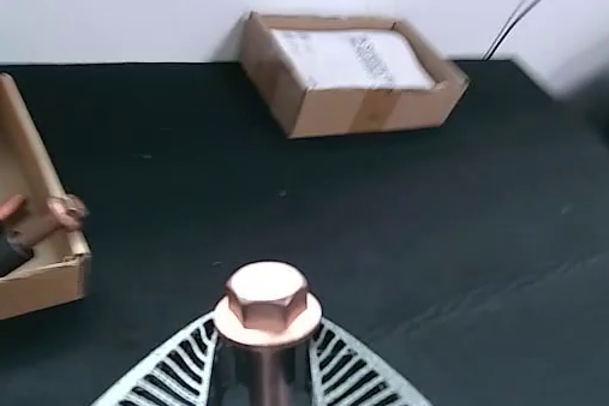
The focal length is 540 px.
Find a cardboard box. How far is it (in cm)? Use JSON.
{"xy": [304, 111], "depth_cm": 42.8}
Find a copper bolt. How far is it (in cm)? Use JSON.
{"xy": [66, 213], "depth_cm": 26.8}
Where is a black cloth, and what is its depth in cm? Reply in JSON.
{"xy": [488, 248], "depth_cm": 43.9}
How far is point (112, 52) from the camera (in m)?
0.432
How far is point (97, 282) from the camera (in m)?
0.305
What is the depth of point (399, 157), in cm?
48.2
